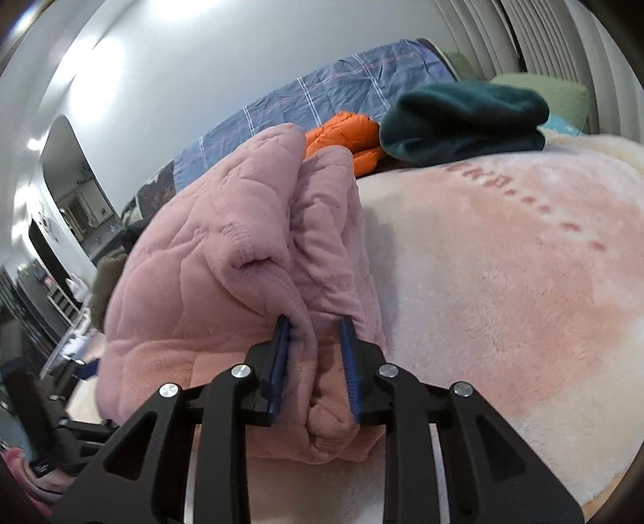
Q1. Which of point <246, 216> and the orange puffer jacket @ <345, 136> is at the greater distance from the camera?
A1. The orange puffer jacket @ <345, 136>.

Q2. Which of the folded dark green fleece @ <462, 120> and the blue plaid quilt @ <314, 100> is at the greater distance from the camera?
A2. The blue plaid quilt.

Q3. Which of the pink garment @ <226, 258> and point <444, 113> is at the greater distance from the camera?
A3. Point <444, 113>.

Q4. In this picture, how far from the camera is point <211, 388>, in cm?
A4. 6.6 centimeters.

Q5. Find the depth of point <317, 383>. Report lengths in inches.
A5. 3.7 inches.

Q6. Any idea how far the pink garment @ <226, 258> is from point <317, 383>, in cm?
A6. 6.4 centimeters.

